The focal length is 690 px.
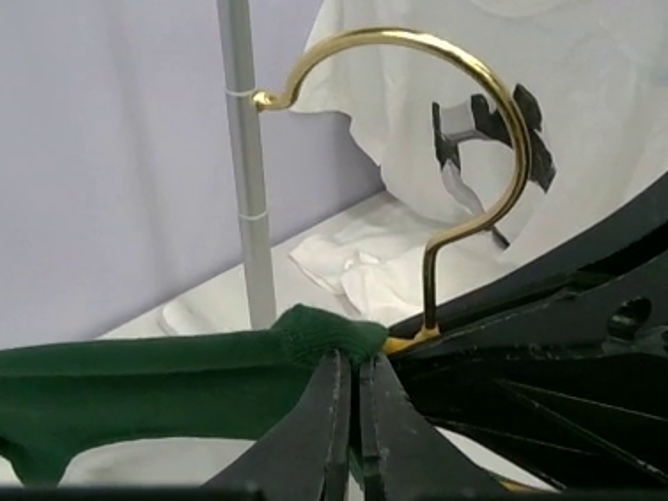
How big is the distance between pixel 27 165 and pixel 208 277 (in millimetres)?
271

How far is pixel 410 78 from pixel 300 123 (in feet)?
0.538

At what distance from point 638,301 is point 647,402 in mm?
28

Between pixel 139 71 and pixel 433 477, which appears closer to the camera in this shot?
pixel 433 477

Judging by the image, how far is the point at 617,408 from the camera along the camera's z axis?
135mm

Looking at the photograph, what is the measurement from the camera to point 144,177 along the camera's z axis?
731 mm

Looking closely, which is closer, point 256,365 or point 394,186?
point 256,365

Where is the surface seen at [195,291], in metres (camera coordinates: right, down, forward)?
(-0.165, 0.050, 0.841)

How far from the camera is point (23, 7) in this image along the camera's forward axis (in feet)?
1.893

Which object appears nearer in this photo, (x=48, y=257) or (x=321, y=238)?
(x=48, y=257)

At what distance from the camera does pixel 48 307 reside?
74.6 cm

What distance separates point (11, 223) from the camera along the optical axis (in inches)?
26.34

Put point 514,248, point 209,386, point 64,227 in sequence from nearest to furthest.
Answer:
1. point 209,386
2. point 514,248
3. point 64,227

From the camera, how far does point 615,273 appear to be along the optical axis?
13.1 cm

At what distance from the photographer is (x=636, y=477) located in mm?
143

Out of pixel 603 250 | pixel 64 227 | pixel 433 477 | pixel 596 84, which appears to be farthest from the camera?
pixel 64 227

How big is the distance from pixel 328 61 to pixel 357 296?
0.268 m

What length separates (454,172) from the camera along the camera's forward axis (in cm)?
73.4

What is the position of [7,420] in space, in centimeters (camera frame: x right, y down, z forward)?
(-11.4, 6.0, 24.4)

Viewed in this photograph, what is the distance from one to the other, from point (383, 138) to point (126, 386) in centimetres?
61.6

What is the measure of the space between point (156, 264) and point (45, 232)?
139 mm

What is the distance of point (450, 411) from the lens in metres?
0.164

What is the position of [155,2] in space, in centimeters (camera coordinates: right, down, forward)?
(-16.1, -22.4, 64.0)
